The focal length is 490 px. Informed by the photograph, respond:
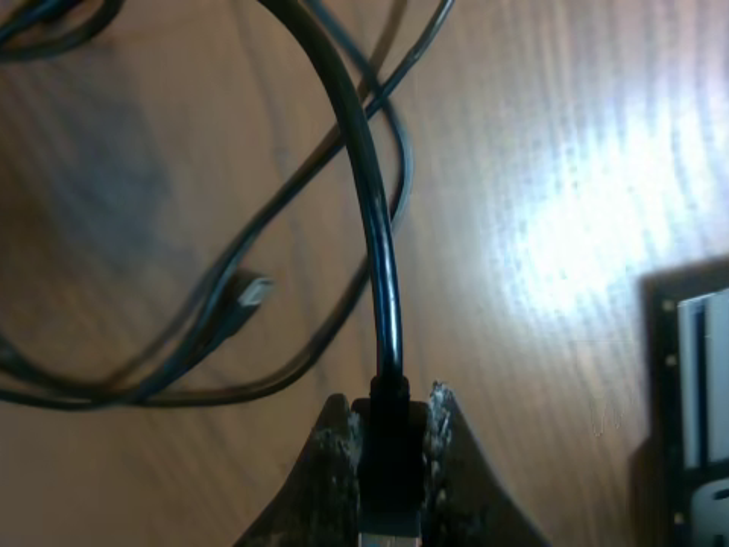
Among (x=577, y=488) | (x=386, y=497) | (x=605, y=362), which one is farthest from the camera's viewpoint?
(x=577, y=488)

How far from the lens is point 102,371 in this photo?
0.24m

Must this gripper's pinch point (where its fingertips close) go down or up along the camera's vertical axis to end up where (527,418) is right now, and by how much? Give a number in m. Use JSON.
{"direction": "down", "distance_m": 0.043}

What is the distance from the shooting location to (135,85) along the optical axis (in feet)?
0.66

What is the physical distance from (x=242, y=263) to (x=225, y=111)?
0.07m

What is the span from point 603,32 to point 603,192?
0.07 metres

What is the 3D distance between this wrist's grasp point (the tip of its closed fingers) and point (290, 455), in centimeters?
18.0

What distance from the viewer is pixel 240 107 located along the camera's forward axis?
20.5cm

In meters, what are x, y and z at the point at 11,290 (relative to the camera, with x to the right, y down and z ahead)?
(-0.159, 0.008, 0.225)

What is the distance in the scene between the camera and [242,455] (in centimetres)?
25.8

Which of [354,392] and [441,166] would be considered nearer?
[441,166]

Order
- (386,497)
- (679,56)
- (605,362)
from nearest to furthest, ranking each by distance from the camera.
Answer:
(386,497) → (679,56) → (605,362)

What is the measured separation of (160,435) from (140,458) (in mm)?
18

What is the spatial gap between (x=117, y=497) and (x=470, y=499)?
26.3 cm

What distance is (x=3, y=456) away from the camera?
252 mm

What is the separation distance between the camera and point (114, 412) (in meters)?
0.25

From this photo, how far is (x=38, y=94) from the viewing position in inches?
7.87

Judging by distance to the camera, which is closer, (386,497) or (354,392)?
(386,497)

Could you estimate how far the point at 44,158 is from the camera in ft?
0.68

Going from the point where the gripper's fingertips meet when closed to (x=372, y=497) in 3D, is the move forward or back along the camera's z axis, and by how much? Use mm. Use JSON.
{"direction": "back", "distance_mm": 32}

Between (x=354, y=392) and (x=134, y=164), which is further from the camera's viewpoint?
(x=354, y=392)

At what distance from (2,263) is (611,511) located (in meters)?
0.34

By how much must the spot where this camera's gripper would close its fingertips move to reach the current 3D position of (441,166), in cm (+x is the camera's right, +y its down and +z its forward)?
(3.1, -8.2, 12.1)

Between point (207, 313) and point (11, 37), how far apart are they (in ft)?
0.44

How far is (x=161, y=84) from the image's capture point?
20.1 cm

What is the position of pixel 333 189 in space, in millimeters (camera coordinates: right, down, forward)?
(-13, -37, 217)

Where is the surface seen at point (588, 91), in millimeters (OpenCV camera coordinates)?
(97, -79, 209)
